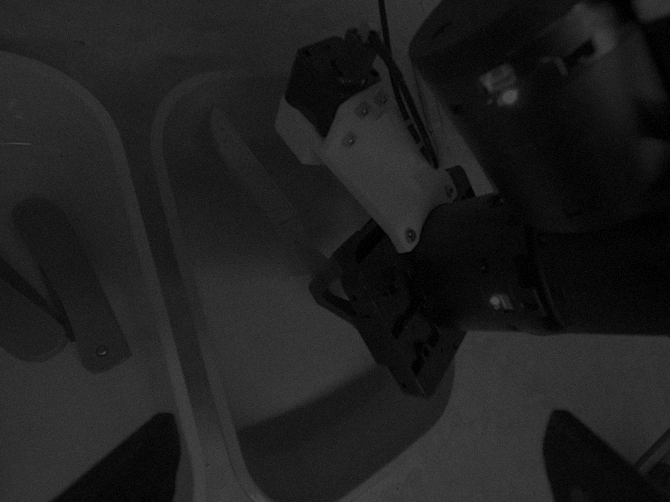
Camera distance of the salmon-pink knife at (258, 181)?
24.6 centimeters

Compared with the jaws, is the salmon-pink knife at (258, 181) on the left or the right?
left

